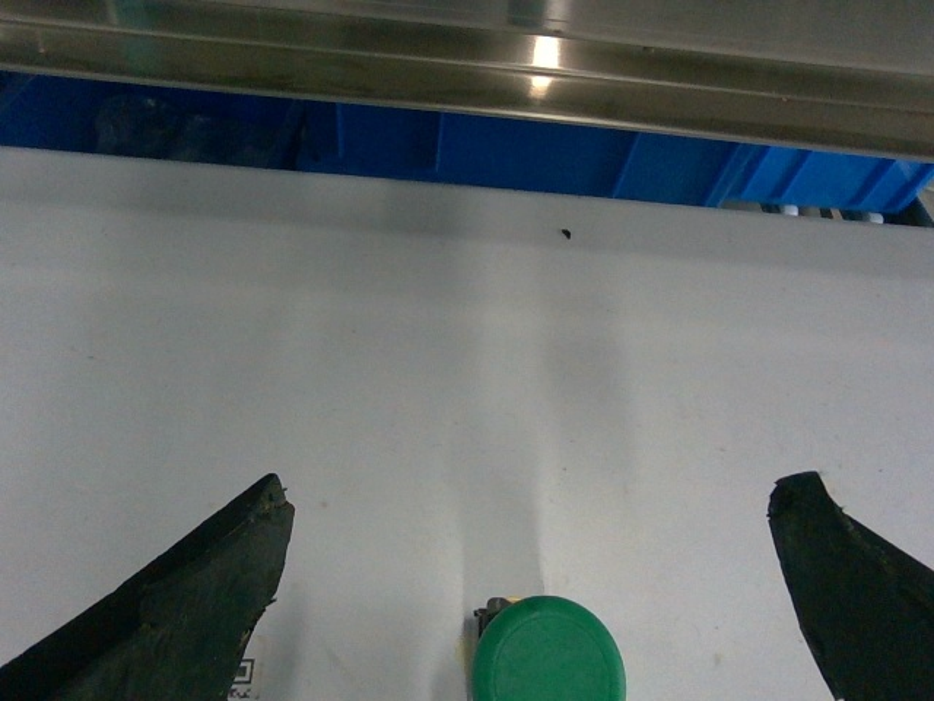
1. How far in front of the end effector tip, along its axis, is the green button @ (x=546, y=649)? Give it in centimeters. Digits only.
0.9
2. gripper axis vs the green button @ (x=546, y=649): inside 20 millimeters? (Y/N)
N
